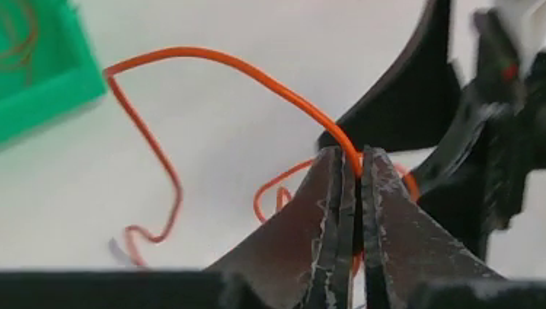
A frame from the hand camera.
(1) what depth is pixel (70, 15) at
Solution: approximately 44.8cm
(2) Given 90cm, is pixel (459, 29) nearer the camera than that?
Solution: yes
(3) Between pixel (157, 162) and pixel (447, 239), which is nearer the lens?
Solution: pixel (447, 239)
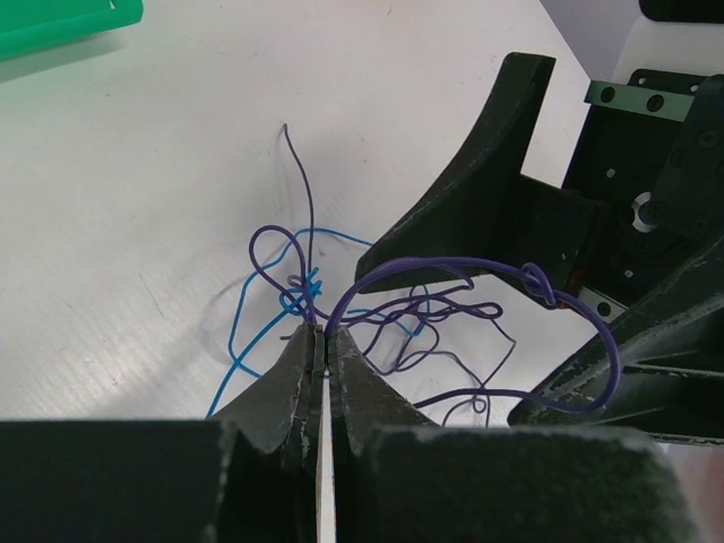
(4) what depth is pixel (338, 376) at
Solution: approximately 10.1cm
(5) Given 51cm, is pixel (442, 221) nearer the camera than that?
Solution: yes
(6) Between pixel (248, 311) and pixel (338, 222), which is nearer the lens?
Solution: pixel (248, 311)
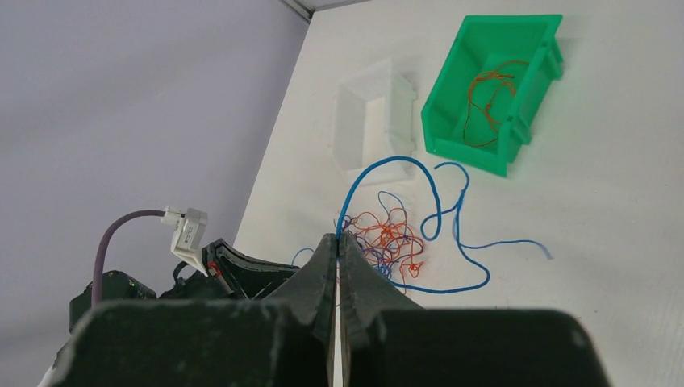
(7) what depth is pixel (306, 38) at
Solution: approximately 82.6cm
(8) Given 80cm, is pixel (599, 95) nearer the camera than that?
Solution: yes
(9) Between pixel (372, 44) and pixel (239, 34), which is nearer the lens?
Solution: pixel (372, 44)
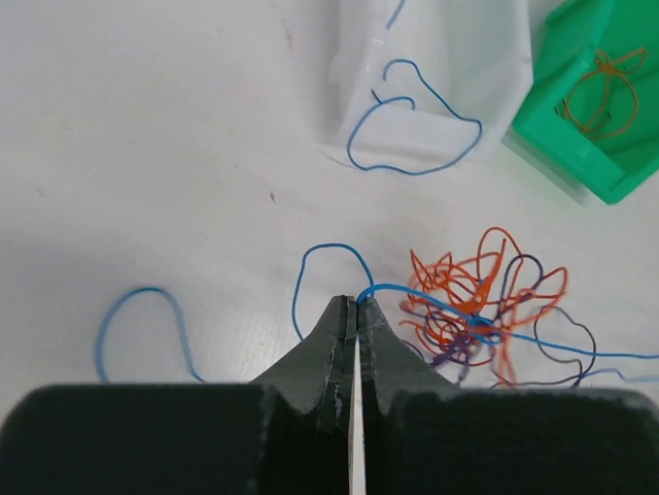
(10) what depth is pixel (427, 123) at
Solution: approximately 29.6cm
(11) Given 66cm, is pixel (151, 139) nearer the camera than that?
Solution: yes
(12) Between pixel (97, 213) and pixel (393, 358), which is nearer the lens?
Solution: pixel (393, 358)
